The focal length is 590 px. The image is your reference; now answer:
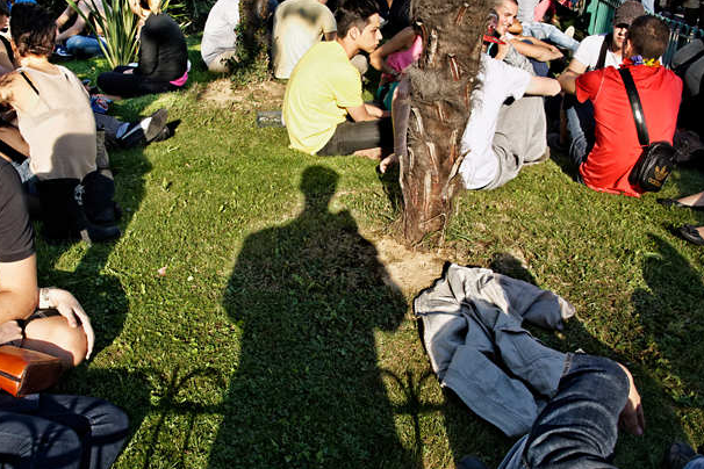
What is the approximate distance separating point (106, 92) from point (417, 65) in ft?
18.5

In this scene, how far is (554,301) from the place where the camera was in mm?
4032

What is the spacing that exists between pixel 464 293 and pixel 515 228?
1.23 m

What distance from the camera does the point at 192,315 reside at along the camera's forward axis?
385 cm

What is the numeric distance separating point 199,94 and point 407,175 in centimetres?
457

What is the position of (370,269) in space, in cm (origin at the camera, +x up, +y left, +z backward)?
(-26, -13, -432)

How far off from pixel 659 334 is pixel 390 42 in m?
4.87

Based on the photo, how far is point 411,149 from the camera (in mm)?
4230

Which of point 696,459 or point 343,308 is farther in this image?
point 343,308

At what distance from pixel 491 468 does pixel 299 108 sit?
4.13 meters

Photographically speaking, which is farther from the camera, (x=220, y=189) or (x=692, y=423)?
(x=220, y=189)

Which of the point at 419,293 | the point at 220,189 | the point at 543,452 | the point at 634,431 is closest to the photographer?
the point at 543,452

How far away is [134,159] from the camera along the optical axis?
6.11 meters

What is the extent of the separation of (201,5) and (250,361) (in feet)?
40.2

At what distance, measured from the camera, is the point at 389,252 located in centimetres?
451

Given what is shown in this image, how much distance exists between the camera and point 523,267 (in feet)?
14.7

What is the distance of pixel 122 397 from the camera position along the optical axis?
3181 millimetres

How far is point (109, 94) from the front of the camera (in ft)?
26.7

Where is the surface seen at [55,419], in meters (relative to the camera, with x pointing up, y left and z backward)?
(-0.84, 1.34, -2.55)

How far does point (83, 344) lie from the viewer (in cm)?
314

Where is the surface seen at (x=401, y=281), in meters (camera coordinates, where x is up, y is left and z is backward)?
(-0.34, -0.34, -4.23)

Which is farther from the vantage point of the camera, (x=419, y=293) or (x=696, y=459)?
(x=419, y=293)

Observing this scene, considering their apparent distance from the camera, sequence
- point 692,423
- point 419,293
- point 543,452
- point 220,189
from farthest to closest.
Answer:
point 220,189, point 419,293, point 692,423, point 543,452
